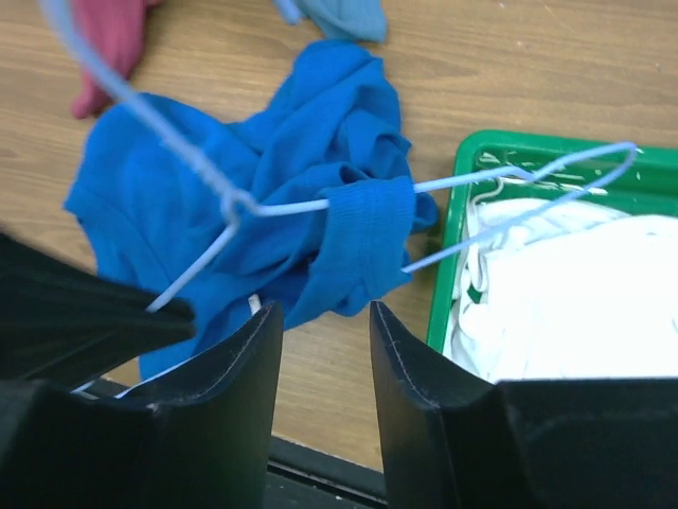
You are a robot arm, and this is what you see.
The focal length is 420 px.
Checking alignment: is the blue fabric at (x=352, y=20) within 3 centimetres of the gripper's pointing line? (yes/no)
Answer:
yes
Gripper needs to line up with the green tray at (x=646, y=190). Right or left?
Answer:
right
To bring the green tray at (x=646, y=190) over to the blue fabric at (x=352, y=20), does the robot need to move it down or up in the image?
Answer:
up
